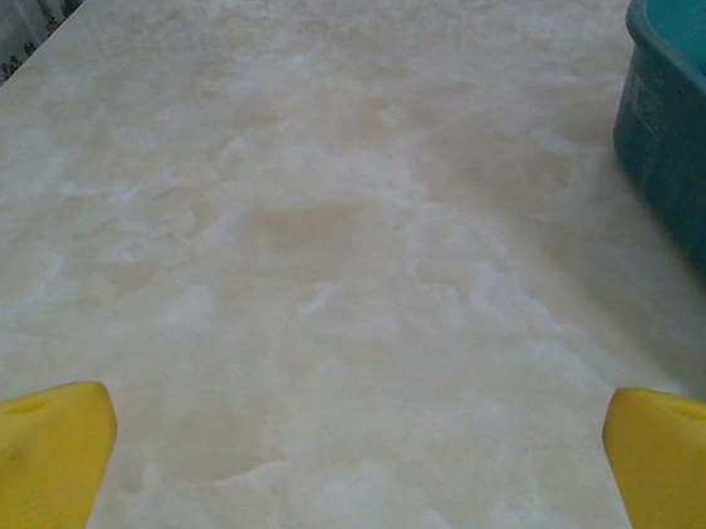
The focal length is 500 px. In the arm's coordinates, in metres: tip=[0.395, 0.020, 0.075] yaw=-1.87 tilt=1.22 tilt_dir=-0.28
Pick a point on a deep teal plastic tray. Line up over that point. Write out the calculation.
Deep teal plastic tray: pixel (692, 117)
Where the gripper would land: (368, 506)
Gap right in the picture ≈ 0.103 m
Gap up in the picture ≈ 0.090 m
Picture right, in the arm's axes = (cos(yaw), sin(yaw)) = (cos(-1.87), sin(-1.87)) = (-0.295, -0.956)
Picture up, in the arm's axes = (-sin(yaw), cos(yaw)) = (0.956, -0.295)
Move = gap right × picture right + gap up × picture up = 0.103 × (-0.295, -0.956) + 0.090 × (0.956, -0.295) = (0.056, -0.125) m
Goal = tip + move = (0.395, 0.020) + (0.056, -0.125) = (0.451, -0.105) m
Length of the move = √(0.056² + (-0.125)²) = 0.137 m
Lined up before the move (within 0.02 m)? 0.137 ≥ 0.02, so no
